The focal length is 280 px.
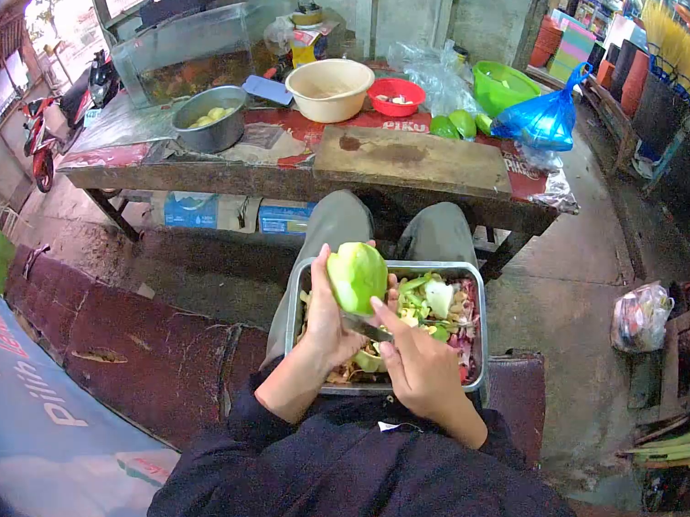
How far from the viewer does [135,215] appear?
131.2 centimetres

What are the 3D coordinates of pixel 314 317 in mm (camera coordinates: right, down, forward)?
(-33, 65, 302)

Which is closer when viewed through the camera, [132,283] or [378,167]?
[378,167]

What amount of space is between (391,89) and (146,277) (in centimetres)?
138.0

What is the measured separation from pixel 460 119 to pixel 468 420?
65.5 cm

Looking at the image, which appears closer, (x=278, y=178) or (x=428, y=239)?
(x=428, y=239)

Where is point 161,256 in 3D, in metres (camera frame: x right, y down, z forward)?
(-0.903, -0.004, 1.178)

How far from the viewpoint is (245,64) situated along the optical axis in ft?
2.240

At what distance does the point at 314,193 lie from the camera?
0.697 m

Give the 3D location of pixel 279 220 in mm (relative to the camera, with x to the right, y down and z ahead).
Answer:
(-246, -143, 1037)

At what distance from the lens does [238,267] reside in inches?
41.30

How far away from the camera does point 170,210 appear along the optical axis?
1.107 m

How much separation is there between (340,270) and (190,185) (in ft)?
2.143

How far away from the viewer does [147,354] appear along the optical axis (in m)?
0.602

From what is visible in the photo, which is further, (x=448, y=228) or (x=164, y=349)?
(x=164, y=349)

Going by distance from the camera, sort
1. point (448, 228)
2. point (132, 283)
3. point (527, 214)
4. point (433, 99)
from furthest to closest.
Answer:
point (132, 283) > point (433, 99) > point (527, 214) > point (448, 228)

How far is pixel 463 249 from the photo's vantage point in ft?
1.578

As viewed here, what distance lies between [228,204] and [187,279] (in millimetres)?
383

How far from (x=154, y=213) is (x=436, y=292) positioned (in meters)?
1.332

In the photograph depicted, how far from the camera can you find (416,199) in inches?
25.06

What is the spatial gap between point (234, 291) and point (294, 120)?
67.2 centimetres

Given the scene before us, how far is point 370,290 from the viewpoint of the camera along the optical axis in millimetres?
311

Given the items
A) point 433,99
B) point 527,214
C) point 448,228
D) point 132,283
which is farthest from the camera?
point 132,283
